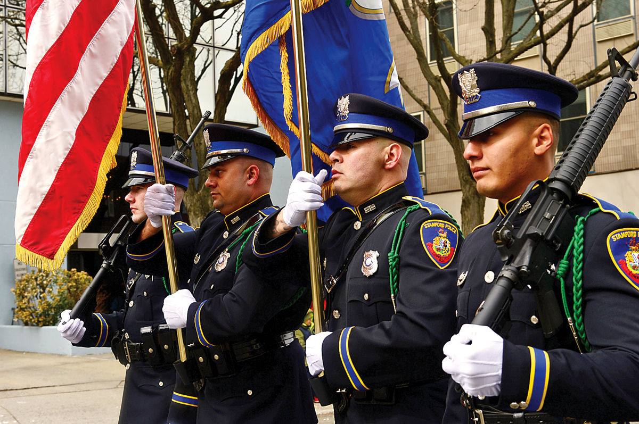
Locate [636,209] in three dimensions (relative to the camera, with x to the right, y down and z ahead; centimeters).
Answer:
(723, -5, 1517)

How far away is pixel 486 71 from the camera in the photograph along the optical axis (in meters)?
2.26

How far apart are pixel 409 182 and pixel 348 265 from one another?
2.83 feet

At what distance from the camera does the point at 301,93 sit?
9.02 ft

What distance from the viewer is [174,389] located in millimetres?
3887

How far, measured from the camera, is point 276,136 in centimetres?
390

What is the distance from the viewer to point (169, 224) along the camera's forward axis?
3801mm

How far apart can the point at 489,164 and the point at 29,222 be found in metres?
2.80

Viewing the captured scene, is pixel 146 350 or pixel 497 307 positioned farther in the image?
pixel 146 350

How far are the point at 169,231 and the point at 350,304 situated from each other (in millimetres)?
1439

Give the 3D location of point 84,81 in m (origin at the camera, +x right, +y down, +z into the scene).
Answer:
(-1.38, -0.77, 3.91)

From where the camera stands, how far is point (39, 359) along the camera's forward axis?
484 inches

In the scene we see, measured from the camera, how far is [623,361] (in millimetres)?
1726

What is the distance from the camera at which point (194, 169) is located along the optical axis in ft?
16.8

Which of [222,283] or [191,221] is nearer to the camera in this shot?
[222,283]

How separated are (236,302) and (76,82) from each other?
5.70 feet

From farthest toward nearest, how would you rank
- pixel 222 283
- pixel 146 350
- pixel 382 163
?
pixel 146 350 → pixel 222 283 → pixel 382 163

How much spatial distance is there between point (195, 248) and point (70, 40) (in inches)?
57.6

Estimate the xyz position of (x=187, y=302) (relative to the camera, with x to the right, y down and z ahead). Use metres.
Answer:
(-0.68, 0.47, 3.44)

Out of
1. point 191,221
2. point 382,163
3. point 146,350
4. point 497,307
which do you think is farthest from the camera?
point 191,221

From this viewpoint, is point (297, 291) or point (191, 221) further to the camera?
point (191, 221)

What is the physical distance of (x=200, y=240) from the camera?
414 cm

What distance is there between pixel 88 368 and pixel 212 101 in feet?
26.0
